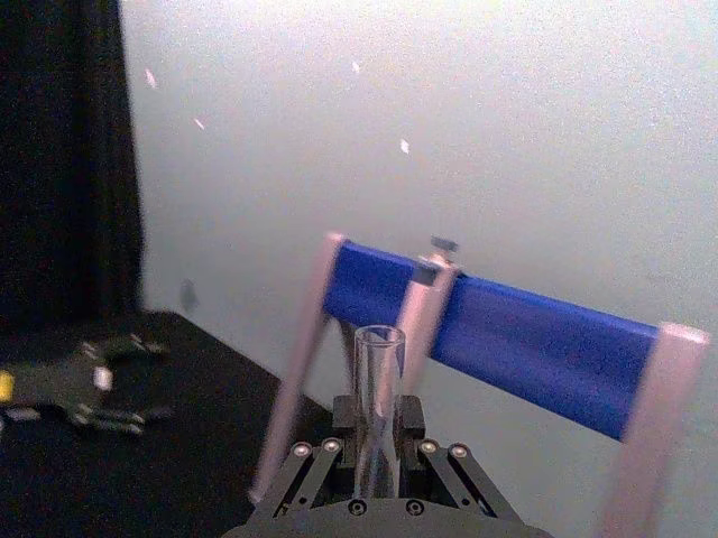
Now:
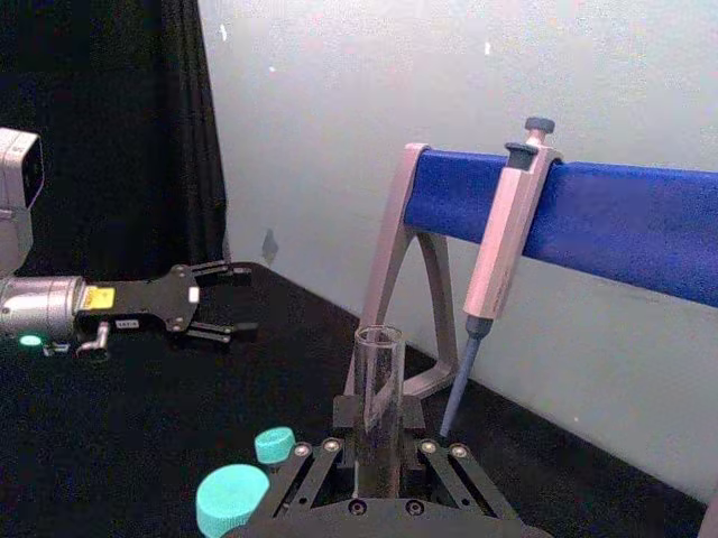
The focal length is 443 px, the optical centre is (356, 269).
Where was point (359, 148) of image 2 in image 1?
[283, 214]
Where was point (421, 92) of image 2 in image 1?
[344, 171]
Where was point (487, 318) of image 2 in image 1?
hidden
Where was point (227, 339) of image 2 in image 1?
[140, 429]
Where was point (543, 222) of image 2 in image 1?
[449, 328]
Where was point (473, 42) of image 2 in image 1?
[392, 134]
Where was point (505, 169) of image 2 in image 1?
[413, 282]
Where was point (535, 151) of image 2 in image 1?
[440, 269]
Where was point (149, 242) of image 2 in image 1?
[54, 289]
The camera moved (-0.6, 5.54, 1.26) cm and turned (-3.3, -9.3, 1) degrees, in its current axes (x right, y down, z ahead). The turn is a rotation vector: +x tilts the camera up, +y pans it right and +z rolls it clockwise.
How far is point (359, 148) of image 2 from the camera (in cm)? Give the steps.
Match in image 1: (283, 214)
Lens distortion: small
Without the rotation = (283, 214) rotated by (3.3, 9.3, -1) degrees = (354, 189)
Shift in y = 189 − 148 = 41 px
Pixels from centre = 189 − 269 = -80 px
Depth = (focal length × move down − pixels from centre × move ahead) / shift = (443 × 5.54 − (-80) × 1.26) / 41 = (2454.22 − (-100.8)) / 41 = 2555.02 / 41 = 62.3 cm
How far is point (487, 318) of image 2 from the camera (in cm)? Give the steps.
Match in image 1: hidden, so can't triangulate
Depth ≈ 30.2 cm
